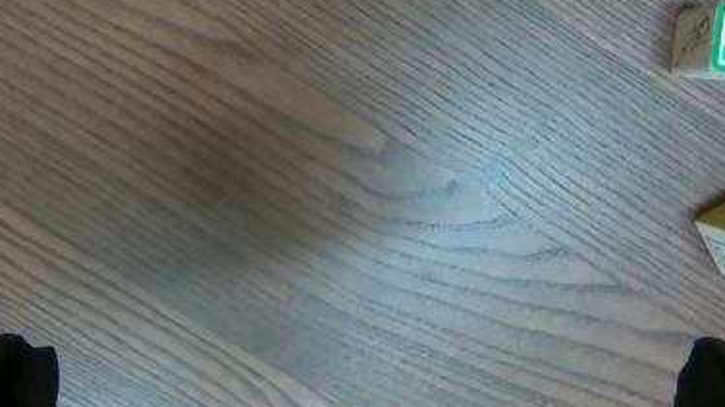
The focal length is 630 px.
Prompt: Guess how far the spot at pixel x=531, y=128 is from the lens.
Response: The depth of the spot at pixel x=531, y=128 is 0.298 meters.

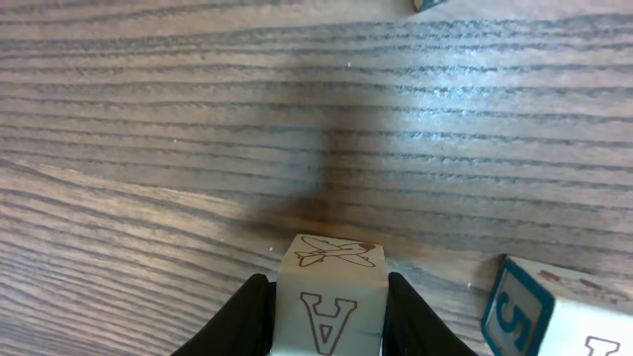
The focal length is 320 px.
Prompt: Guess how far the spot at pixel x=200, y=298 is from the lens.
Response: The depth of the spot at pixel x=200, y=298 is 0.126 meters.

